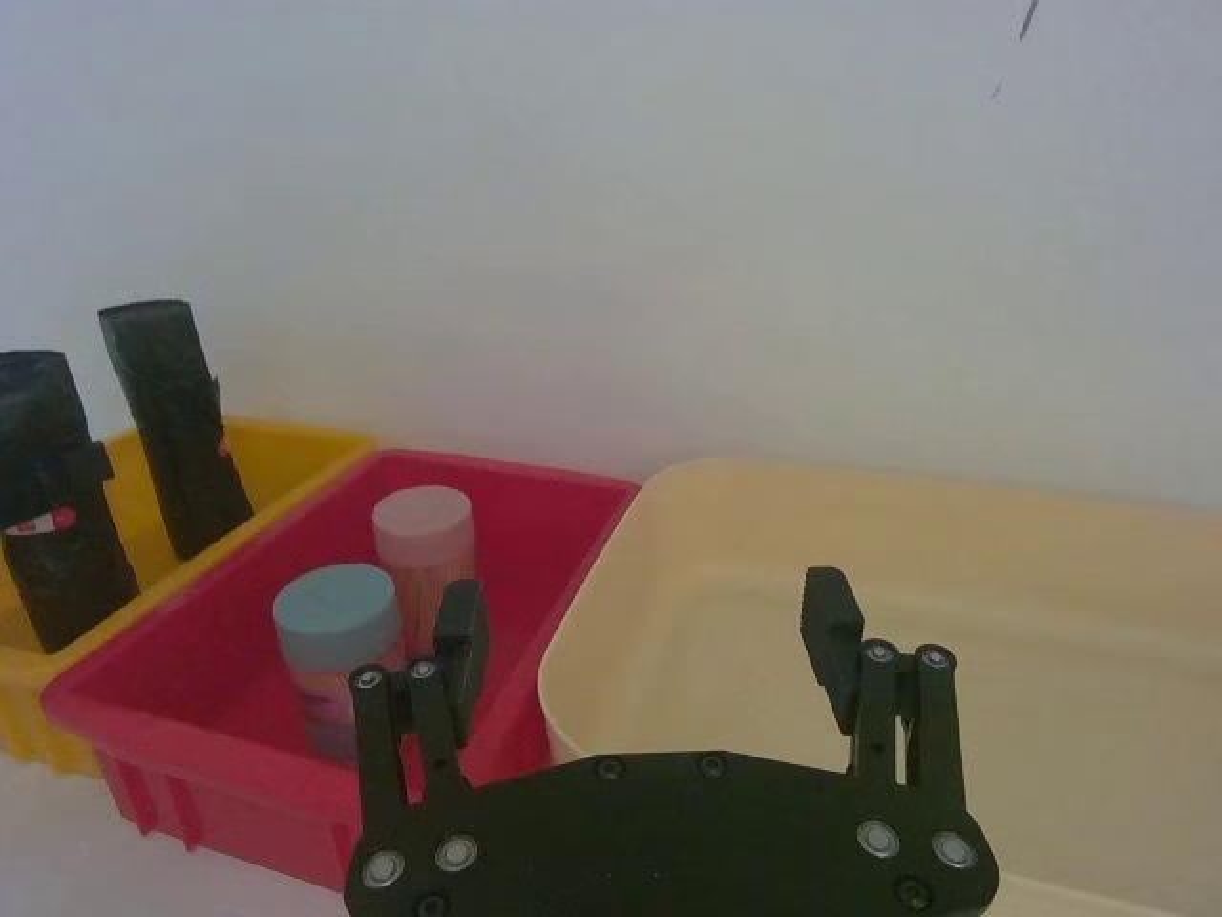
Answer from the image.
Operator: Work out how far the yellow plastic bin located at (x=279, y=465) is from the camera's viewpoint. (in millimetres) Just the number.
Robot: 511
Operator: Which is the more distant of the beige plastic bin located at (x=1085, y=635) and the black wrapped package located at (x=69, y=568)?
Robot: beige plastic bin
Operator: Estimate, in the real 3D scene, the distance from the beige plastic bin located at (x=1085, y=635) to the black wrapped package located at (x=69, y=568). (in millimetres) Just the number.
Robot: 523
